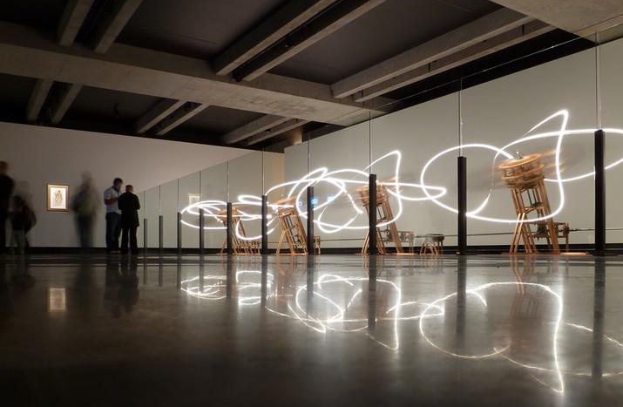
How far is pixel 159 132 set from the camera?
1439cm

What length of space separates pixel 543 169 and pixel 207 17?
17.7 ft

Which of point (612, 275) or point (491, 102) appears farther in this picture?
point (491, 102)

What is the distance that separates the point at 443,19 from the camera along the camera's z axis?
26.5ft

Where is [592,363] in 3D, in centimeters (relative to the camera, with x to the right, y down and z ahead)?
(16, 9, 30)

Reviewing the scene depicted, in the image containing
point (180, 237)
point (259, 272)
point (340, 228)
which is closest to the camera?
point (259, 272)

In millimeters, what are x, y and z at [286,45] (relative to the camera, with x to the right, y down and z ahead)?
(-406, -2540, 8258)

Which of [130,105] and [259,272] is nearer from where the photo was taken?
[259,272]

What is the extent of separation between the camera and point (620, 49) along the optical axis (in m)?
4.10

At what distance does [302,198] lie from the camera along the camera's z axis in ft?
26.0

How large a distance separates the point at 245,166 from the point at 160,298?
8.40 meters

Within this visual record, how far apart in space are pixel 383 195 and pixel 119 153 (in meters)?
10.2

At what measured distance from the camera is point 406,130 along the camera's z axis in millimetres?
5939

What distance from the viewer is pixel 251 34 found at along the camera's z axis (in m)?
8.32

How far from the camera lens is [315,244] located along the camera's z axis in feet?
26.6

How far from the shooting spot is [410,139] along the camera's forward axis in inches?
224

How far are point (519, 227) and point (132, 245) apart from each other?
5652 mm

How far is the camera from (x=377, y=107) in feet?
38.6

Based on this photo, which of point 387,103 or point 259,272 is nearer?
point 259,272

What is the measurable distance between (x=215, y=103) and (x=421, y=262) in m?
8.63

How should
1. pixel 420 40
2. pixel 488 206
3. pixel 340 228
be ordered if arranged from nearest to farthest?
pixel 488 206 < pixel 340 228 < pixel 420 40

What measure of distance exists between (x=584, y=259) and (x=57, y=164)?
13179mm

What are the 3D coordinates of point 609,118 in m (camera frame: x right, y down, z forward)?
(2.51, -0.71, 4.30)
